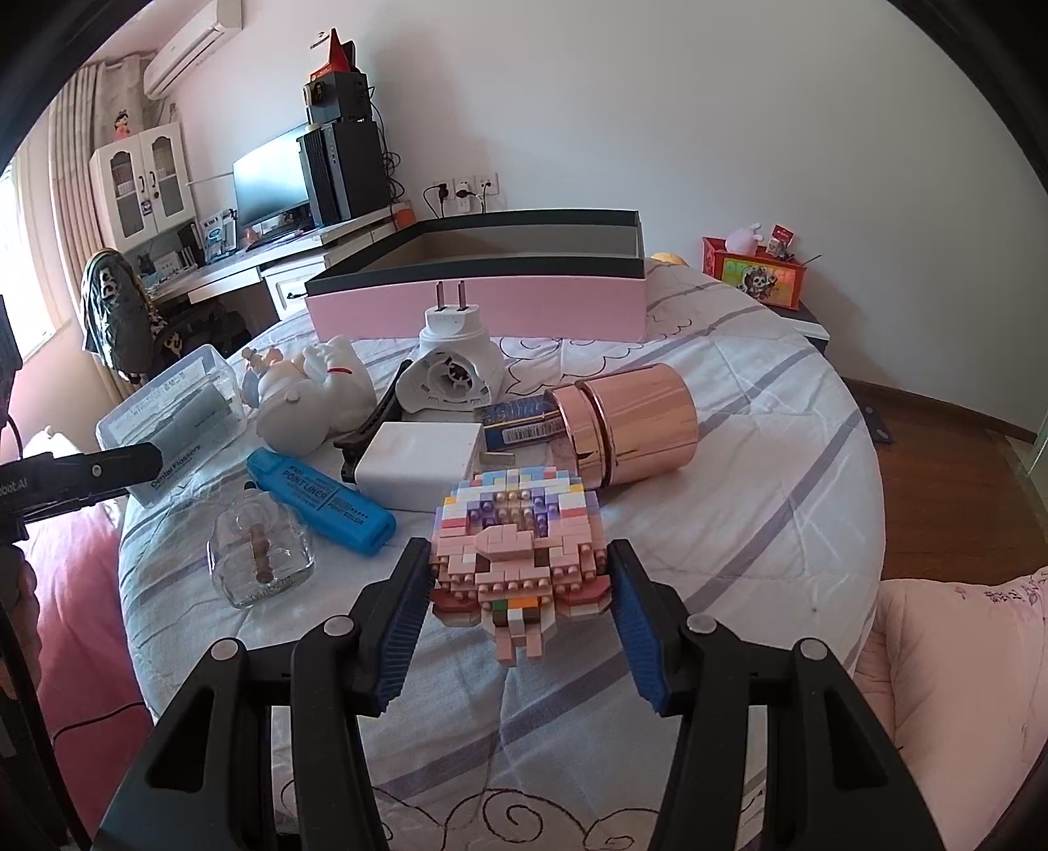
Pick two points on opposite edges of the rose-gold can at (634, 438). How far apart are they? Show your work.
Actual size ≈ 4.2 cm
Opposite edges: (614, 374), (646, 476)
Apparent size = sqrt((646 - 614)^2 + (476 - 374)^2) = 107 px
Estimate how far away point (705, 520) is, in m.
0.144
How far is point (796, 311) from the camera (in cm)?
102.7
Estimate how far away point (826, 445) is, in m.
0.164
